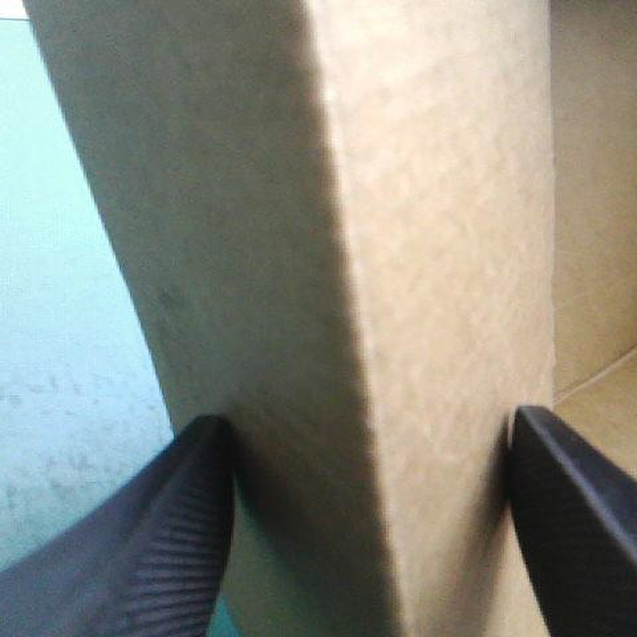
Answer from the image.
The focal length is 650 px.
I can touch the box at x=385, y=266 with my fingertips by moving 0.000 m to the right, 0.047 m up and 0.030 m back.
